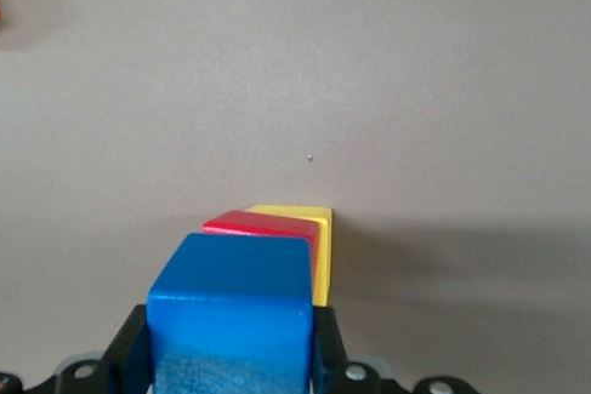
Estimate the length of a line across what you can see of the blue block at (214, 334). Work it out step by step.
Real span ~ 4.9 cm
Opposite edges: (149, 332), (312, 339)
Span in pixels = sqrt((312 - 149)**2 + (339 - 332)**2) = 163 px
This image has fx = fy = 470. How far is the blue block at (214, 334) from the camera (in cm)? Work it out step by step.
Distance from the camera = focal length * real span / span in pixels = 470 * 4.9 / 163 = 14.1 cm
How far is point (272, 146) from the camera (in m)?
0.29
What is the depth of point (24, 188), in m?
0.33
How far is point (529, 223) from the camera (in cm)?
26.8
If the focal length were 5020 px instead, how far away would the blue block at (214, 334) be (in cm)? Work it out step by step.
Distance from the camera = focal length * real span / span in pixels = 5020 * 4.9 / 163 = 150.9 cm
